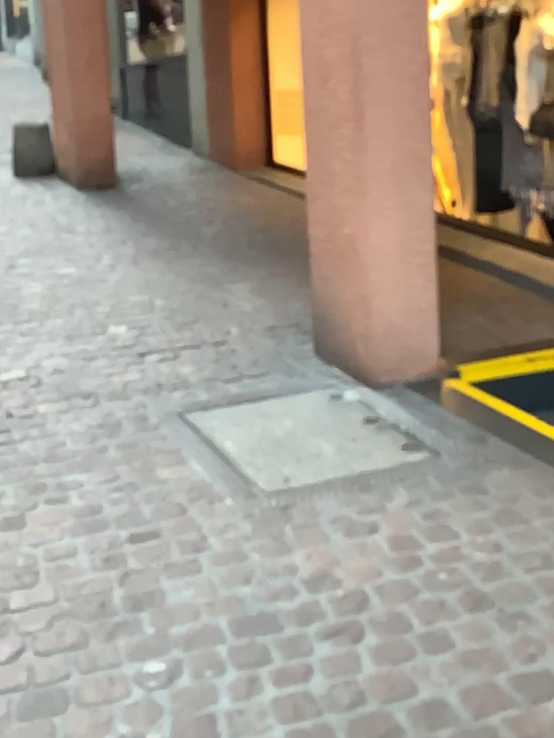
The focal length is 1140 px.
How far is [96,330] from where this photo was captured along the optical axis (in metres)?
4.68

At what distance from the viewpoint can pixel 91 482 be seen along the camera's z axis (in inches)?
129

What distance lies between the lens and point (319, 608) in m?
2.54

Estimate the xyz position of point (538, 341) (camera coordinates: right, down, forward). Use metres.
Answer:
(1.04, -0.11, 4.52)

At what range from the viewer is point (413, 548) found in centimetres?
278

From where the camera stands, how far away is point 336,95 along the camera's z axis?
375 cm

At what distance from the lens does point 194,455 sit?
3.44 m

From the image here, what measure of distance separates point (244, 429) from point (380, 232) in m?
0.81

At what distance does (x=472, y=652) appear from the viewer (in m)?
2.32

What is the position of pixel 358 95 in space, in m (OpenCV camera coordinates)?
(0.27, -0.91, 3.73)

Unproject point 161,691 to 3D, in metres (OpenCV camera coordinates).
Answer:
(-0.22, 0.61, 2.28)

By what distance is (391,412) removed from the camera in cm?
374

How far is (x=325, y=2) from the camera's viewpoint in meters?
3.71
